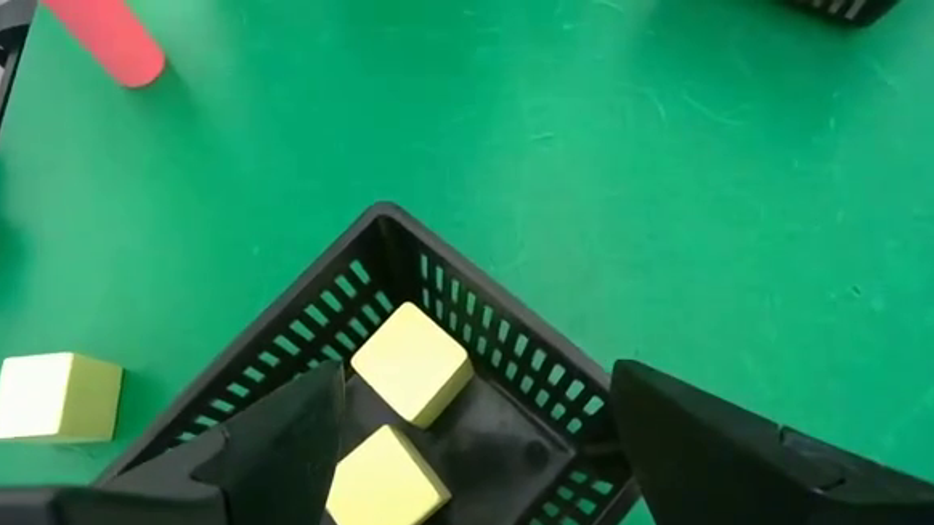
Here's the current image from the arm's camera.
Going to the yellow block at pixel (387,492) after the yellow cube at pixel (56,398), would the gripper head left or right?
Right

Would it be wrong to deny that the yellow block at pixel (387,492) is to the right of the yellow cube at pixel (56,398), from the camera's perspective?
Yes

